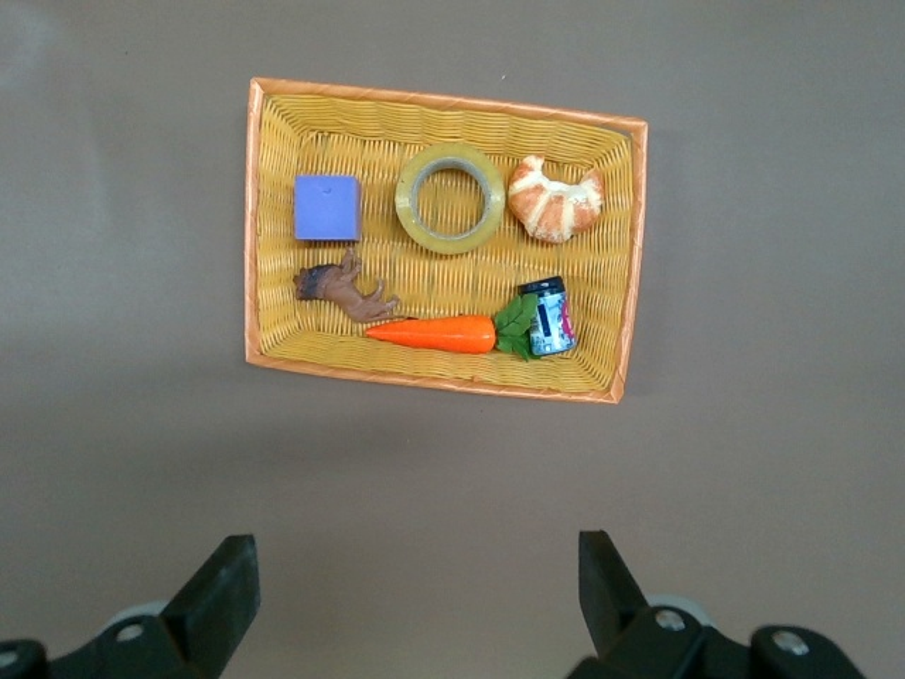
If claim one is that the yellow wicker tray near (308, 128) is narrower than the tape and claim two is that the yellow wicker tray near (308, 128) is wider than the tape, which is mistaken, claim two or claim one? claim one
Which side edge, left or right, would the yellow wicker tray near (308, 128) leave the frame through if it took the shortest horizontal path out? left
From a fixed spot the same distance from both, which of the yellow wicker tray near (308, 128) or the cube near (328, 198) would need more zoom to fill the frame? the cube
